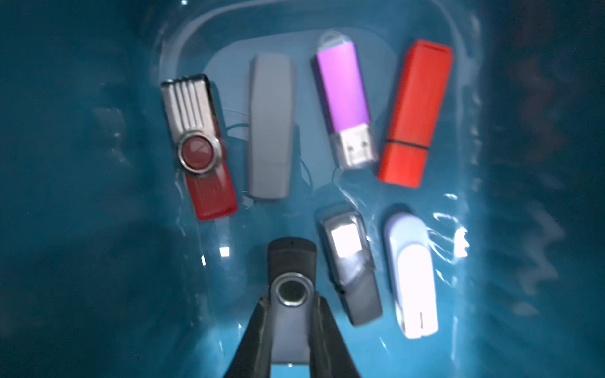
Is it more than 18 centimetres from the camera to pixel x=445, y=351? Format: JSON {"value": false}
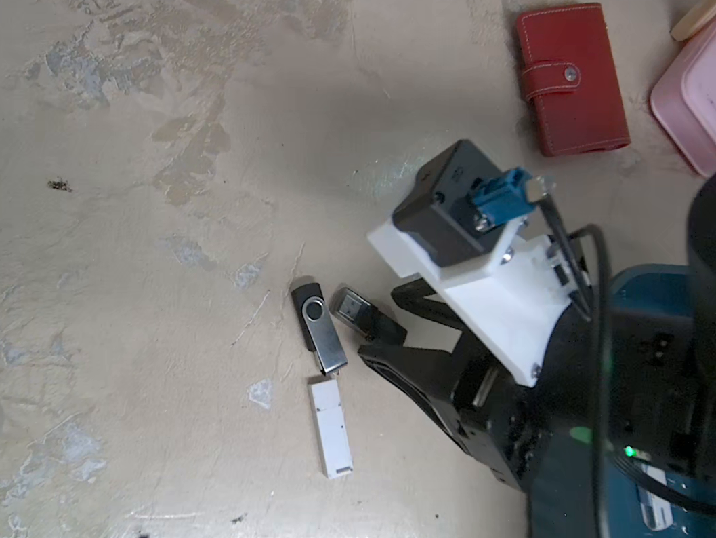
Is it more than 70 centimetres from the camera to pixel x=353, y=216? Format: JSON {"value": false}
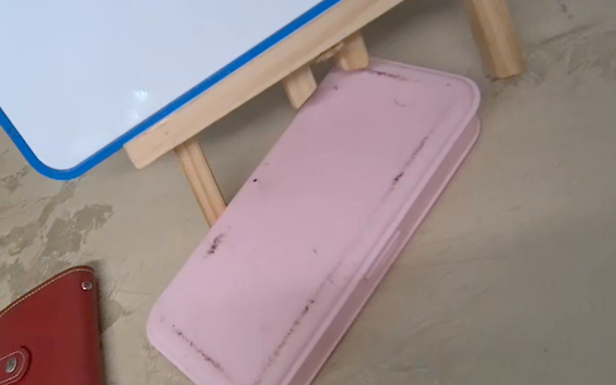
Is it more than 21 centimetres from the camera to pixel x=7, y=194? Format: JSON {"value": true}
